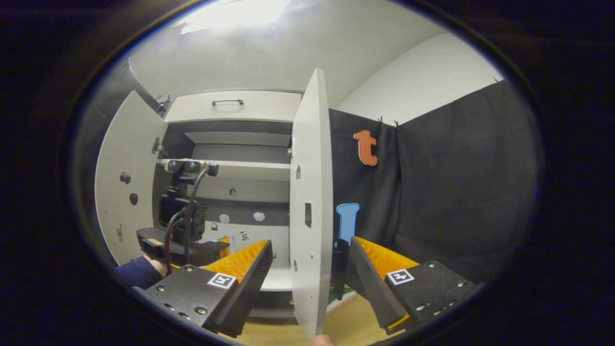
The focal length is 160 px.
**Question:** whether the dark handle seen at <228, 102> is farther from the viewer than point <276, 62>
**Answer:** no

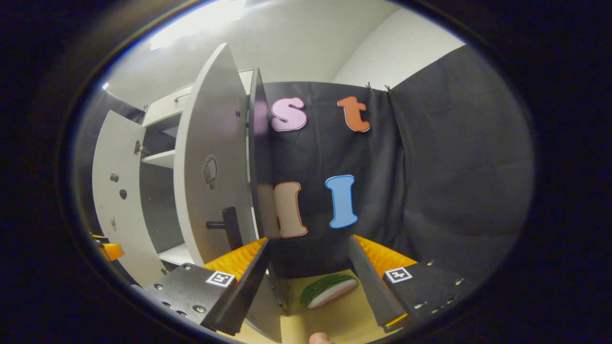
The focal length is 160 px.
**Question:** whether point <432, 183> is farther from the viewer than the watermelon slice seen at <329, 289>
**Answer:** yes

